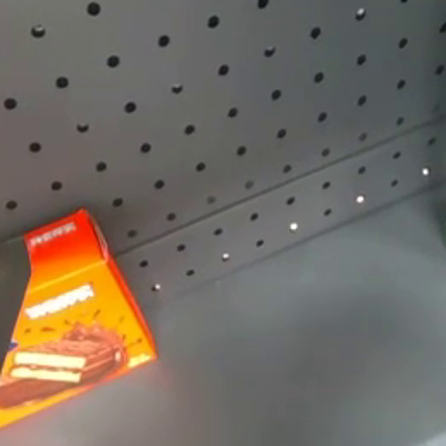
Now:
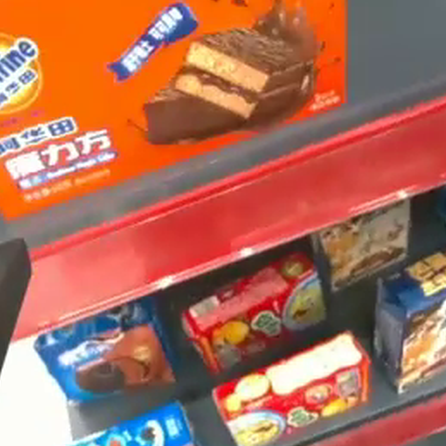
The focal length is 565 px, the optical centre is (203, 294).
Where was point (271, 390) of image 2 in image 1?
out of view
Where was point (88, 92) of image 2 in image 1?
out of view
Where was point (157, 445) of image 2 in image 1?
out of view
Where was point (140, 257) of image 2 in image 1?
out of view
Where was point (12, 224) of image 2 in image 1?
out of view
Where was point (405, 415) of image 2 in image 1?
out of view
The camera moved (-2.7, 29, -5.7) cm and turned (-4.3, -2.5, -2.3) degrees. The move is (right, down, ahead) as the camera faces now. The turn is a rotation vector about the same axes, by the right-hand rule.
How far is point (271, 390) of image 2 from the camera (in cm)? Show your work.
In image 1: out of view, so can't triangulate
Depth by eye ≈ 55.1 cm
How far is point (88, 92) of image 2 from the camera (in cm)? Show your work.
In image 1: out of view, so can't triangulate
Depth by eye ≈ 22.7 cm
